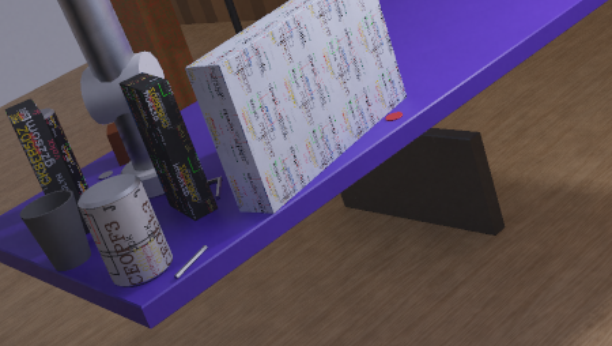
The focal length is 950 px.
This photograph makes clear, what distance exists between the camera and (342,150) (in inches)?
47.84

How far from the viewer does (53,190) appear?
3.970ft

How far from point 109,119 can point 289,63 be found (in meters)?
0.282

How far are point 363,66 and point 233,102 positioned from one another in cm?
25.2

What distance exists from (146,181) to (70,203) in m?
0.153

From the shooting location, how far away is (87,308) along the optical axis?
113.33 inches

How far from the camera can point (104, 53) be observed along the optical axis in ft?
3.985

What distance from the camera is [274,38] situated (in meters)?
1.112

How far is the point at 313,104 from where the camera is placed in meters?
1.170

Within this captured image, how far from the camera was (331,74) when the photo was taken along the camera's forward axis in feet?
3.923

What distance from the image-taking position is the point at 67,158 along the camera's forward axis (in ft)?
4.437

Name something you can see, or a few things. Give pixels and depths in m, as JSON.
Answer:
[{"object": "box", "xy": [298, 89], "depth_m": 1.148}, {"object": "cup", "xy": [57, 229], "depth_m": 1.129}, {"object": "can", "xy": [125, 230], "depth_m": 1.027}]

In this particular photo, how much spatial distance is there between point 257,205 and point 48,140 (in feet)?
0.944

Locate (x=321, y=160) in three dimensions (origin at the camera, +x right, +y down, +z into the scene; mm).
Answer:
(19, -16, 1184)

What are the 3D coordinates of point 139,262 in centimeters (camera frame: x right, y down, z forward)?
(-18.4, 9.8, 104.3)
